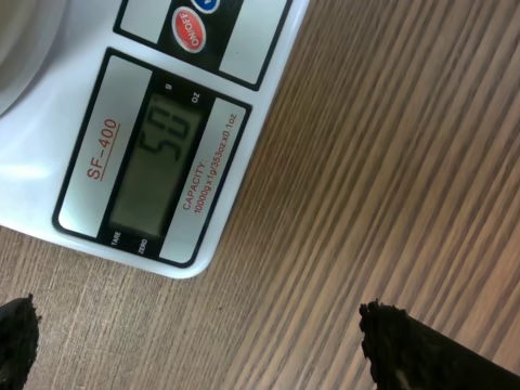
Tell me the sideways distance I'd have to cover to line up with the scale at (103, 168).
0.037 metres left

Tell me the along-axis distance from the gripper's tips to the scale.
Around 0.048 metres

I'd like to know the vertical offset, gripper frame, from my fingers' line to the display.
0.024 metres up

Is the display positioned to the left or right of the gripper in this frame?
Left

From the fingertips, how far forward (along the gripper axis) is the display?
Around 0.051 metres

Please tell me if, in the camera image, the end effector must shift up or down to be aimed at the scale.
Up

